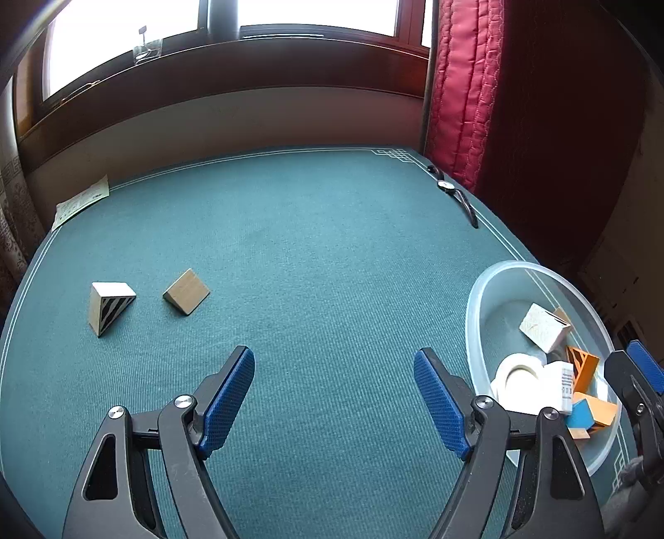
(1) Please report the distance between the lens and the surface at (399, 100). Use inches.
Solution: 18.4
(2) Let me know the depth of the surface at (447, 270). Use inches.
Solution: 9.7
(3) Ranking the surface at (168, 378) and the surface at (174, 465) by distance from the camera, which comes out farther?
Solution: surface at (168, 378)
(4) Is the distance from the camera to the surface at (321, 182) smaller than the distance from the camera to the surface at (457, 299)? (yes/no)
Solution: No.
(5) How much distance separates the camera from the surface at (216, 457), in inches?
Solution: 4.7
